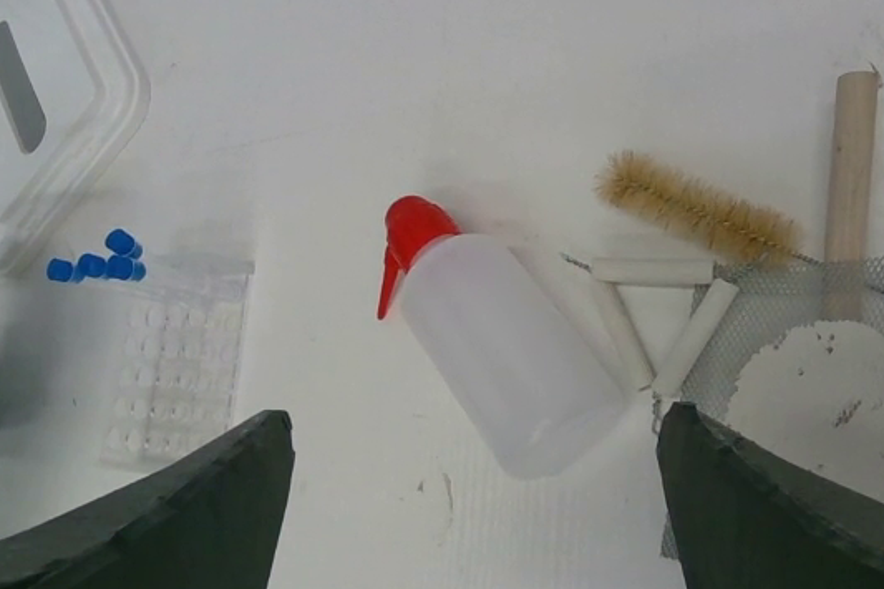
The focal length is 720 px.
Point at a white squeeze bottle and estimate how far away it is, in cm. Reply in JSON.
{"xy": [536, 394], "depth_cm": 28.6}
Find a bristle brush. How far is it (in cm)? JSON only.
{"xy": [659, 194], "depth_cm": 31.3}
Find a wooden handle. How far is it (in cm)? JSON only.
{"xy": [854, 111], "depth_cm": 26.6}
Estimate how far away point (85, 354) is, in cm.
51.8
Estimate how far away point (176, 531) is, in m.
0.091
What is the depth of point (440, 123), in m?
0.399
